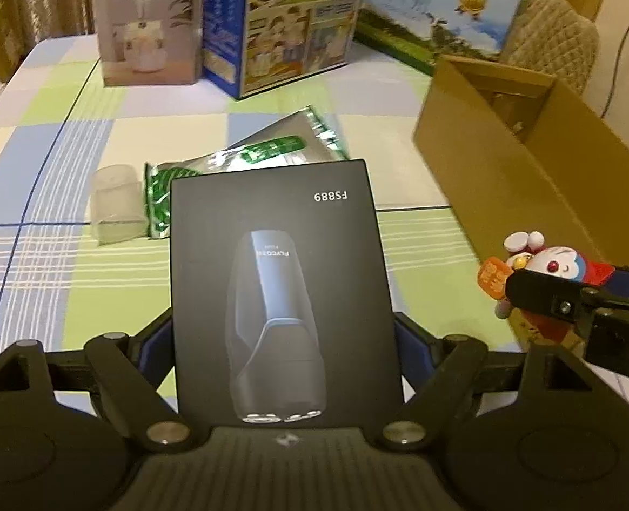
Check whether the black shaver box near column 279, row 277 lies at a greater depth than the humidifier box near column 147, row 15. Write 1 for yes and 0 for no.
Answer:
0
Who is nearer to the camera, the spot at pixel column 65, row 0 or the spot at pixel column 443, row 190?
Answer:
spot at pixel column 443, row 190
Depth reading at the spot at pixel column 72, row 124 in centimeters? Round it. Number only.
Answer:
42
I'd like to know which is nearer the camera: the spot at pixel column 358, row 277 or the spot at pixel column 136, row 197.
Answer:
spot at pixel column 358, row 277
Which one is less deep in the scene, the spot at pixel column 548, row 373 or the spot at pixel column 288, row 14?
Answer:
spot at pixel column 548, row 373
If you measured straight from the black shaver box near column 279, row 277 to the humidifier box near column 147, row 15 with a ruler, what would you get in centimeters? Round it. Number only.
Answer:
45
